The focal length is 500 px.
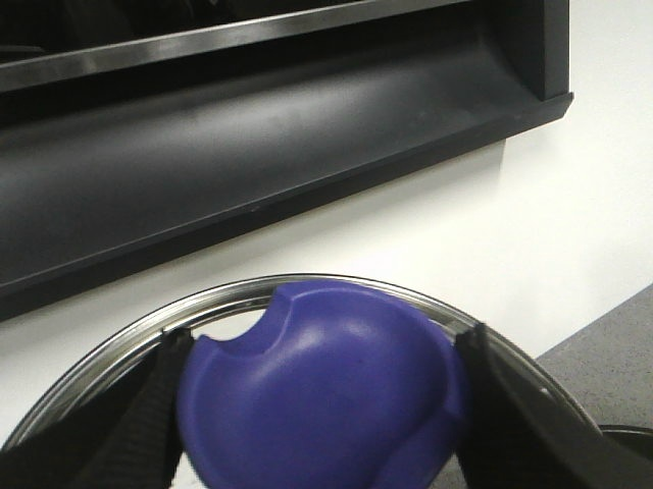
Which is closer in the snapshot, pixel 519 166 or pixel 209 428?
pixel 209 428

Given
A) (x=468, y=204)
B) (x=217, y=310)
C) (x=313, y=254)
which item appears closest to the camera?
(x=217, y=310)

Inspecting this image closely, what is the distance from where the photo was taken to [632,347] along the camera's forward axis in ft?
1.959

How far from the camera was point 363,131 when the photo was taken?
391 mm

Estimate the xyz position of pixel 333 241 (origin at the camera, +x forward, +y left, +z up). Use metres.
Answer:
(0.461, -0.005, -0.018)

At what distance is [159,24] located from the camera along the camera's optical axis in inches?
11.21

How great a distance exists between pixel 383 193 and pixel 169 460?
39.9cm

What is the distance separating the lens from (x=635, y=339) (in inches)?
23.94

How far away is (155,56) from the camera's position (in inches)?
10.83

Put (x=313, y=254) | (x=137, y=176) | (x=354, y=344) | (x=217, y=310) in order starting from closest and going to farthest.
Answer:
(x=354, y=344) < (x=217, y=310) < (x=137, y=176) < (x=313, y=254)

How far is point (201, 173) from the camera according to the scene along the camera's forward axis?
339 millimetres

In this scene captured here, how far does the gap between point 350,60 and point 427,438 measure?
0.346 m

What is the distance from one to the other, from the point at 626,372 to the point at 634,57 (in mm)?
365

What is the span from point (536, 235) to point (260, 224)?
1.203 feet

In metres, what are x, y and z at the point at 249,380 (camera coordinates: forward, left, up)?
(0.095, 0.015, -0.030)

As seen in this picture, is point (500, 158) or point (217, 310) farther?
point (500, 158)

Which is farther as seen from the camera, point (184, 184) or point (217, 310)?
point (184, 184)

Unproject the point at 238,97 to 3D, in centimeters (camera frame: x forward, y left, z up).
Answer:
(35.6, 6.3, 8.9)

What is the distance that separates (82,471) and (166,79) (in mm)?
311

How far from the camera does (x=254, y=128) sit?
35.8cm

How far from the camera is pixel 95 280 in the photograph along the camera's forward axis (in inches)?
12.29

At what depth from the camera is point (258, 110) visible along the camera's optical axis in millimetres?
361

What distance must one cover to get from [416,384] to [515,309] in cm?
53.9
